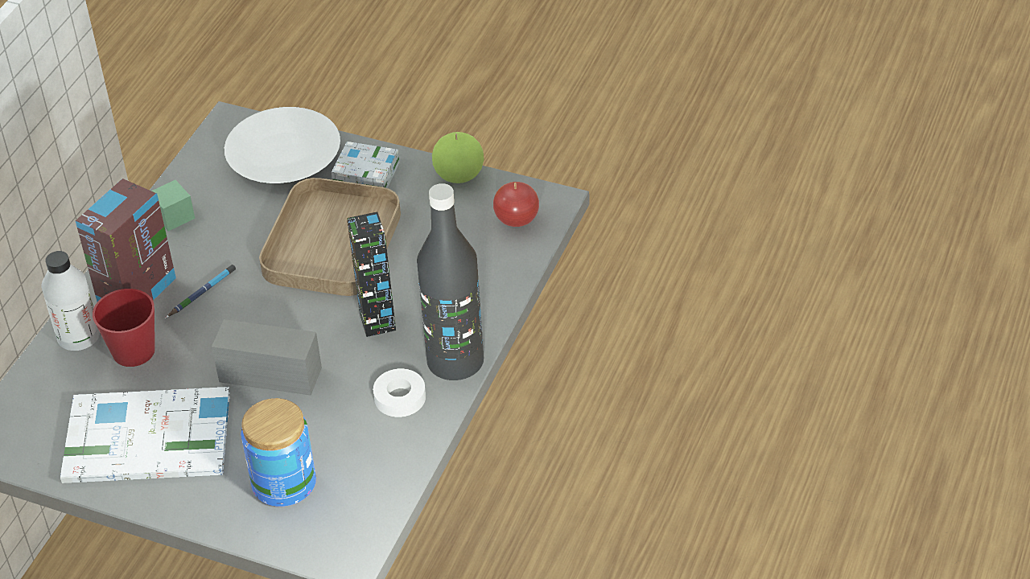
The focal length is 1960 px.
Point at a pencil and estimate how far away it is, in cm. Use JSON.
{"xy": [202, 290], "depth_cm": 269.5}
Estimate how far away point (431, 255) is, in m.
2.432
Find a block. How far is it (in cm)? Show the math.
Location: (267, 357)
Edge pixels: (213, 349), (320, 364)
Apparent size = √((320 − 213)² + (364 − 349)²) = 108 px
Real size ≈ 14.0 cm
Depth = focal length × real size / apparent size = 1960 × 14.0 / 108 = 254.1 cm
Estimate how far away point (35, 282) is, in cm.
303.6
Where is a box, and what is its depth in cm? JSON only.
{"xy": [372, 273], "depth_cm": 255.2}
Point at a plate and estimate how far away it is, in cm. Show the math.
Location: (282, 145)
Edge pixels: (224, 145), (339, 145)
Apparent size = 339 − 224 = 115 px
Real size ≈ 16.9 cm
Depth = focal length × real size / apparent size = 1960 × 16.9 / 115 = 288.0 cm
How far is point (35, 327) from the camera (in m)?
3.071
